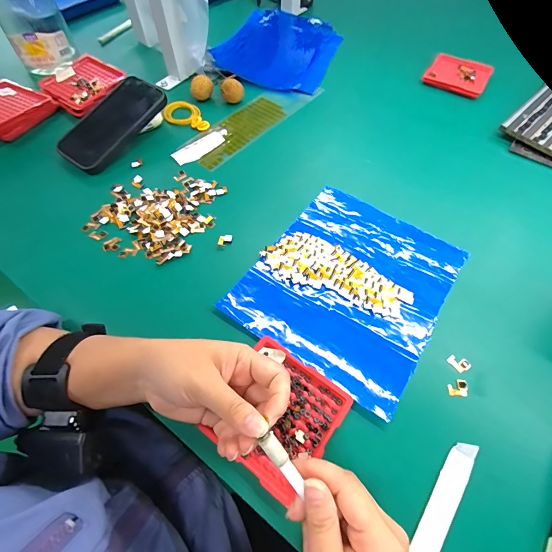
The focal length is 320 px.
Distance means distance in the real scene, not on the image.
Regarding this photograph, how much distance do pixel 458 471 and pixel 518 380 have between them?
0.11 metres

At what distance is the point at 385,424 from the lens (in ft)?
0.93

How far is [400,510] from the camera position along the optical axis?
0.25 m

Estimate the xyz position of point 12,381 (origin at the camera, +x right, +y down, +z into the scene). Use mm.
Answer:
(-197, 79, 241)

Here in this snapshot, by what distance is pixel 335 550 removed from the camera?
0.603 ft

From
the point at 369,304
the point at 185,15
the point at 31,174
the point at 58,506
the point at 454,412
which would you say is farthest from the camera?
the point at 185,15

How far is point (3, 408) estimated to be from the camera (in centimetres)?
24.3

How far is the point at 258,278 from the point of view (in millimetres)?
359

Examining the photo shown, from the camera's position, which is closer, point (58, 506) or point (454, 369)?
point (58, 506)

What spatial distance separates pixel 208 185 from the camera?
0.43 metres

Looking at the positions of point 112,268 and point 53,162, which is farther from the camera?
point 53,162

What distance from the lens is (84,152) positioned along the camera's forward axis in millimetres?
431

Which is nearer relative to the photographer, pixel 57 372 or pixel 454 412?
pixel 57 372

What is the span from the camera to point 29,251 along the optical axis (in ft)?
1.22

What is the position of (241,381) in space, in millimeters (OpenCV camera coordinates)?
(-26, 79, 242)

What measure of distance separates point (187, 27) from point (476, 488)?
0.70 meters

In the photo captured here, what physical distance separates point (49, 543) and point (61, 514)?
0.70 inches

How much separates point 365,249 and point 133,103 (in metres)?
0.39

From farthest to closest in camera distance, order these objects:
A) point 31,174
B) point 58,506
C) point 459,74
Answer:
point 459,74
point 31,174
point 58,506

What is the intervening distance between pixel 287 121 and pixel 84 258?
0.36 metres

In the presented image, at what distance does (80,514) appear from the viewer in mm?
215

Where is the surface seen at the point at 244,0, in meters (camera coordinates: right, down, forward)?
(-0.070, -0.624, 0.734)

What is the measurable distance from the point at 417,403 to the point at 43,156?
54.8 centimetres
